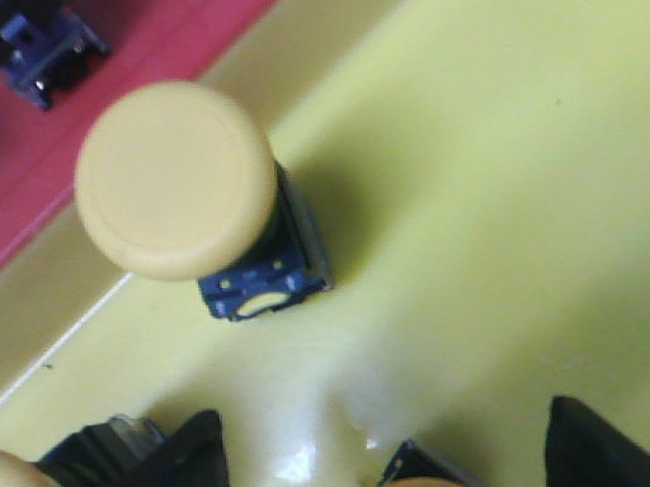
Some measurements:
Q: If each half of the frame held a separate inventory, which half's inventory, right or left, would be missing the yellow button @ (177, 185)?
A: right
Q: Turning the photo upside down by flipping it top to bottom, on which side would the yellow button @ (177, 185) appear, right or left?
A: left
